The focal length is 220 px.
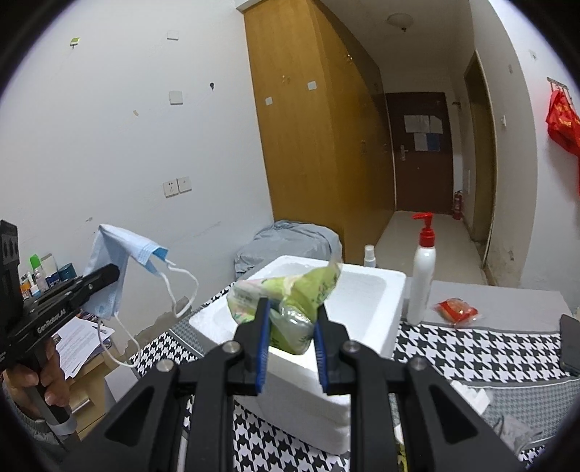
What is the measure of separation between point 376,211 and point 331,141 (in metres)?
1.272

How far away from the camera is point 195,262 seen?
4.019 feet

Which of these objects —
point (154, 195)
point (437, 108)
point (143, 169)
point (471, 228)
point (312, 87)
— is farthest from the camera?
point (437, 108)

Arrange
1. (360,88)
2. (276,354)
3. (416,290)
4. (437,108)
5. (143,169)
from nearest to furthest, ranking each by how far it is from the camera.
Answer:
1. (276,354)
2. (416,290)
3. (143,169)
4. (360,88)
5. (437,108)

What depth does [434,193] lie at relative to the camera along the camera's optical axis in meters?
3.033

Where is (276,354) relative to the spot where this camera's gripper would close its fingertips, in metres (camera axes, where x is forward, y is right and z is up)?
(0.026, -0.012, -0.045)

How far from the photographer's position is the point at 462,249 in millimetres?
1964

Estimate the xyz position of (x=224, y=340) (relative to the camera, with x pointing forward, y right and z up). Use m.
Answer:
(0.174, -0.057, -0.081)

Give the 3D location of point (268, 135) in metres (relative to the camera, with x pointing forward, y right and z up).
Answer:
(1.502, -0.168, 0.825)

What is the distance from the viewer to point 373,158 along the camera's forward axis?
6.883 feet

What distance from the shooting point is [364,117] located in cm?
181.6

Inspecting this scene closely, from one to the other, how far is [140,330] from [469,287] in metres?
1.400

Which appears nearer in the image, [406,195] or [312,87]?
[312,87]

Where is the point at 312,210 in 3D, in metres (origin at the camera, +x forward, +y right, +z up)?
(1.567, 0.154, 0.261)

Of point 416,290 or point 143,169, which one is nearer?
point 416,290

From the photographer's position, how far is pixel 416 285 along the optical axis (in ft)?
1.047

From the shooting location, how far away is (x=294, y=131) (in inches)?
54.21

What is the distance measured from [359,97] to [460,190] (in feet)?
7.819

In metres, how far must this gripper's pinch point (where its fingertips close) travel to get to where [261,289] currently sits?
0.022

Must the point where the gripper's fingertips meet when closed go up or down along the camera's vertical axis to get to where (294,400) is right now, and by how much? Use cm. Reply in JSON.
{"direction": "down", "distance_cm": 7.8}

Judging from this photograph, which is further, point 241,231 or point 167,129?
point 241,231

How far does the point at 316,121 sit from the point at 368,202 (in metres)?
1.019

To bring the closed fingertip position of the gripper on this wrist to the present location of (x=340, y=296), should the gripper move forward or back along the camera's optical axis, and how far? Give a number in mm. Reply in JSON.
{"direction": "forward", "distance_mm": 153}

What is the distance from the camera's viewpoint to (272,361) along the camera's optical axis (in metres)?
0.148

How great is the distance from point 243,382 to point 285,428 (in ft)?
0.701

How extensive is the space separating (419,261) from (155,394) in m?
0.358

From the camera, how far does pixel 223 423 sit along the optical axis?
0.043 meters
